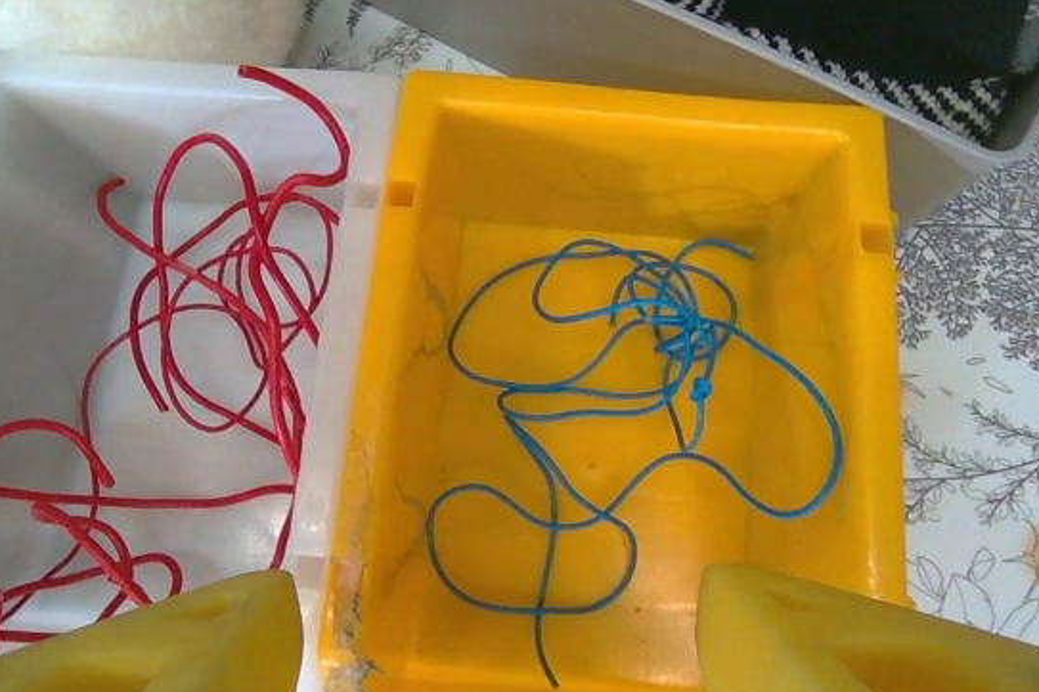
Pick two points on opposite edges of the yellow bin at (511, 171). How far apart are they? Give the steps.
Real size ≈ 12.1 cm
Opposite edges: (353, 420), (900, 464)
Size in the image = √((900 − 353)² + (464 − 420)²) = 549 px
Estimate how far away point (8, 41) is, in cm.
19.6
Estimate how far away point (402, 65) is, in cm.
28.0
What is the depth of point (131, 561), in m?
0.231
